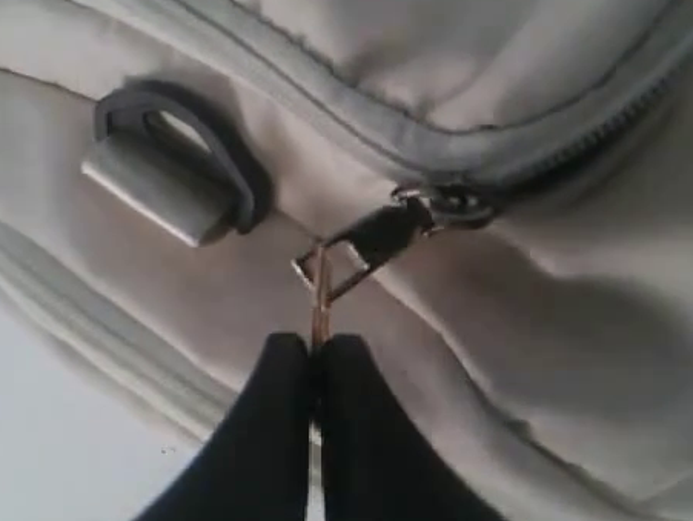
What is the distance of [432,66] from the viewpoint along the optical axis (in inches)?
5.26

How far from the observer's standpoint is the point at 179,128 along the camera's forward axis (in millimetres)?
161

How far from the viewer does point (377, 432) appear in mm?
89

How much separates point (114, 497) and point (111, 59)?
0.987 feet

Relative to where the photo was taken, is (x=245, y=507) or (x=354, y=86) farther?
(x=354, y=86)

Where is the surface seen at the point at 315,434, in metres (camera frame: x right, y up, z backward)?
(-0.004, -0.024, -0.106)

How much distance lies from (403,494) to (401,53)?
0.274 feet

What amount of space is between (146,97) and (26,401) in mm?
338

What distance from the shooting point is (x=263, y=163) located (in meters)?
0.157

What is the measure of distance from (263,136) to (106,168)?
1.44 inches

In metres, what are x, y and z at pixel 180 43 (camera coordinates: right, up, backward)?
(-0.033, 0.043, -0.146)

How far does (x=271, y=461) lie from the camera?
8.2 cm

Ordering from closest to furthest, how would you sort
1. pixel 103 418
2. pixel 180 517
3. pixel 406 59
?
1. pixel 180 517
2. pixel 406 59
3. pixel 103 418

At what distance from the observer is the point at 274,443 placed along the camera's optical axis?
86 millimetres

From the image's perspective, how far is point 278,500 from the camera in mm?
76

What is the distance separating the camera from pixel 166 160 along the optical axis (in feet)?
0.529

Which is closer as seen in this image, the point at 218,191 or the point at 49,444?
the point at 218,191

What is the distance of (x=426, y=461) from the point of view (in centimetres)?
8.4

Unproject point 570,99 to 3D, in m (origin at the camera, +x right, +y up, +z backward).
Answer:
(0.038, 0.027, -0.129)

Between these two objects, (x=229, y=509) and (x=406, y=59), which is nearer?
(x=229, y=509)

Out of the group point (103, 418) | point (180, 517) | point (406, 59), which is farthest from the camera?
point (103, 418)
